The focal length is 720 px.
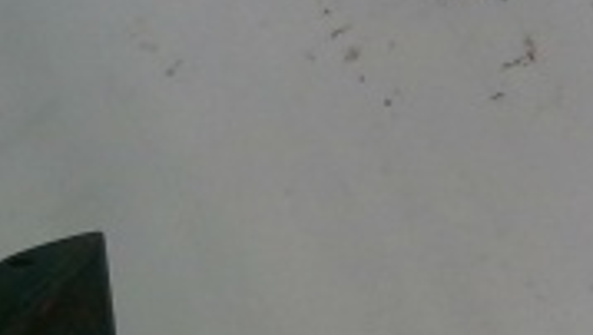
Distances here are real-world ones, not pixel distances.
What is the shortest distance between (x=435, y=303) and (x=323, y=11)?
0.387ft

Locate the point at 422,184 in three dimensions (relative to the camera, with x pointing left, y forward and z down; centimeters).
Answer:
(-4.8, 26.6, 0.6)

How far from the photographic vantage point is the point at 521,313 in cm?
25.6

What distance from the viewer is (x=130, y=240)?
27.7 centimetres

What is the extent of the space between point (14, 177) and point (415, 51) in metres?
0.159

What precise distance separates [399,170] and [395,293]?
46 mm

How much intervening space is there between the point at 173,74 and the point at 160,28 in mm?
19

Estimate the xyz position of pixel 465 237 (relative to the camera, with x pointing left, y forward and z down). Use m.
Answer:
(-0.063, 0.262, 0.026)

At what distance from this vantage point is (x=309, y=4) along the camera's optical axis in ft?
0.918

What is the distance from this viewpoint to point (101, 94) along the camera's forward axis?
11.24 inches

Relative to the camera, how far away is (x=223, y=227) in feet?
0.896

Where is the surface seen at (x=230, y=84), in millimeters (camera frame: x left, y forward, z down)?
(24, 280, -31)

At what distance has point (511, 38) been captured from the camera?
26.9 cm

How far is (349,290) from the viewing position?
0.265 meters

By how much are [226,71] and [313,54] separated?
33 mm

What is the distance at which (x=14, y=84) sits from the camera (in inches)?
11.42

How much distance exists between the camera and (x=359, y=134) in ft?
0.891

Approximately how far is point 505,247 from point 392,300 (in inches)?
1.82
